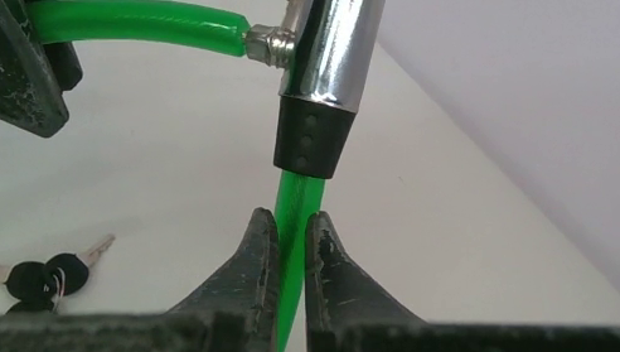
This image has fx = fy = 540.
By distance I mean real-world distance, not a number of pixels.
range point x=488, y=222 to point x=290, y=153:
445 mm
sensor-to-barrel @ x=328, y=30 distance:
134 mm
depth order the pin @ x=264, y=43 vs point x=405, y=134 - farther:
Point x=405, y=134
camera-to-point x=484, y=162 distance:
630 mm
